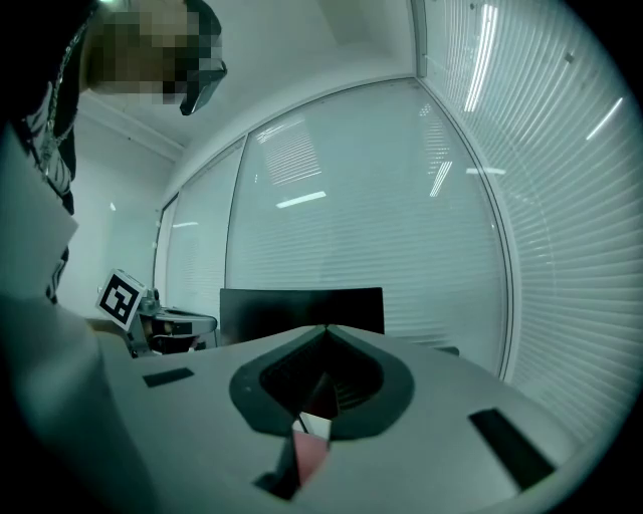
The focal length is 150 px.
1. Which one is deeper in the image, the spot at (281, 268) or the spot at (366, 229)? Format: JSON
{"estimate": "spot at (281, 268)"}
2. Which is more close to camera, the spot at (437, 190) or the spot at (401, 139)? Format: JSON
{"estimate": "spot at (437, 190)"}
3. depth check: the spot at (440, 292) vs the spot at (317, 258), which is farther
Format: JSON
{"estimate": "spot at (317, 258)"}
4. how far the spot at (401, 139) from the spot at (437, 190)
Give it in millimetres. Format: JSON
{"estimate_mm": 285}
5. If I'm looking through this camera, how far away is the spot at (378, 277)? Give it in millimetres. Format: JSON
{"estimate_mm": 485}
